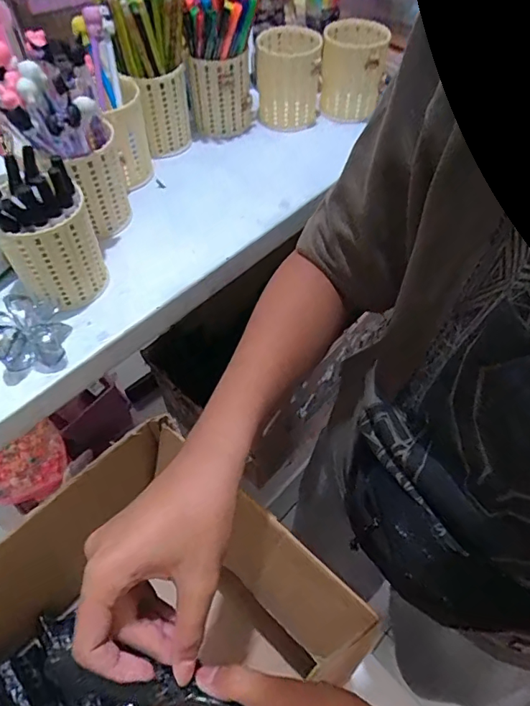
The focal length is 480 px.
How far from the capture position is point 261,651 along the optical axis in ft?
2.119

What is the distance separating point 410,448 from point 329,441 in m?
0.185

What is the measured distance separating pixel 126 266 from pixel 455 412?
1.173 ft

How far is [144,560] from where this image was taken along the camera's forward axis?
11.39 inches

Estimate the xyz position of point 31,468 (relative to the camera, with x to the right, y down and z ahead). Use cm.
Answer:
(-36.8, 18.3, 76.1)

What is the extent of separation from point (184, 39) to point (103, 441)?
62.4cm

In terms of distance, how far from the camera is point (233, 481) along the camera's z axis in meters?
0.323

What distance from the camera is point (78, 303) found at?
0.480 m

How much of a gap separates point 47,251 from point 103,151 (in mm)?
127

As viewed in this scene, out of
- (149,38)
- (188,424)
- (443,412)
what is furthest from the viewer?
(188,424)

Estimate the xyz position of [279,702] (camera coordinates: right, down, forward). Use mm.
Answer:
(9, 214, 296)

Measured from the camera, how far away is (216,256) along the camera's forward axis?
532 millimetres

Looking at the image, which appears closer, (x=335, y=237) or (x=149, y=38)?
(x=335, y=237)

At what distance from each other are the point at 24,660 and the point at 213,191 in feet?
2.002

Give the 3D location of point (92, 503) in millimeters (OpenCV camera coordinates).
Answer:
(-197, 172, 551)

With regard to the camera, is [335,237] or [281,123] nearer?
[335,237]

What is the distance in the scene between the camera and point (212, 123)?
65.4 centimetres

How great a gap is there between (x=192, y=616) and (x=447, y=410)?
24.2 cm

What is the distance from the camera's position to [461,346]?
0.360 m

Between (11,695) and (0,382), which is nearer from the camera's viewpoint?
(0,382)

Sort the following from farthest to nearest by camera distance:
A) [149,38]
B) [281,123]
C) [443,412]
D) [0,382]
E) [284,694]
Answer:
[281,123]
[149,38]
[0,382]
[443,412]
[284,694]

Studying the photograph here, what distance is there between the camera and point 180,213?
1.908 feet

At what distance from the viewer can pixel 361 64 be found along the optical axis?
634 mm
